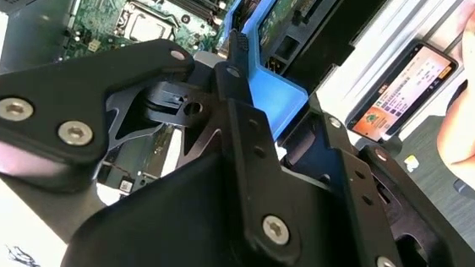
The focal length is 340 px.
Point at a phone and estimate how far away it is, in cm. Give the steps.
Pixel: (422, 68)
Endpoints: (360, 135), (438, 51)
Size in the image = sqrt((438 - 360)^2 + (135 - 51)^2) = 115 px
Real size: about 16.3 cm
Distance from the camera = focal length * real size / size in the image = 340 * 16.3 / 115 = 48.2 cm
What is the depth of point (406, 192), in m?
0.102
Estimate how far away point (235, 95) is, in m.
0.103
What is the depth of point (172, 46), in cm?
11.1
